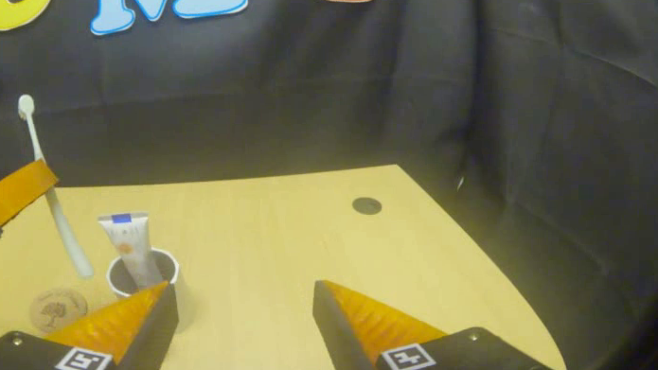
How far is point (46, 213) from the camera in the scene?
386mm

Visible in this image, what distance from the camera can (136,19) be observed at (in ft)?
1.396

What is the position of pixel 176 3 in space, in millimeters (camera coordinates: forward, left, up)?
(430, 267, 394)

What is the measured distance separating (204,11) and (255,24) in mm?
102

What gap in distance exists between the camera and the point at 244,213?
0.495 meters

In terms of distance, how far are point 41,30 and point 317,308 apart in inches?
31.10

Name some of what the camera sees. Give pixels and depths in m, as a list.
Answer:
- cup [144, 275]: 0.242 m

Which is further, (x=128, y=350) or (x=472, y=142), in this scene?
(x=472, y=142)

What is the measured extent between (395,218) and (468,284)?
188 mm

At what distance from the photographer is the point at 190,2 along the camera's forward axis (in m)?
0.436

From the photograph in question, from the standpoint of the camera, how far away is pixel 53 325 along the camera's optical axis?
0.704 ft

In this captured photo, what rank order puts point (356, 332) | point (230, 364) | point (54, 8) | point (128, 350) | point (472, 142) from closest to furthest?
point (128, 350) → point (356, 332) → point (230, 364) → point (54, 8) → point (472, 142)

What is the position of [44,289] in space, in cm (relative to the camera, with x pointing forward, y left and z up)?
(25.5, 36.3, -18.2)

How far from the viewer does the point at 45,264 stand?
11.49 inches

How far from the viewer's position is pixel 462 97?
69.0cm

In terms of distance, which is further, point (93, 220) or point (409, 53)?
point (409, 53)

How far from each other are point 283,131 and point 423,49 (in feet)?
1.274

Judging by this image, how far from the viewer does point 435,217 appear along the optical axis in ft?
1.713
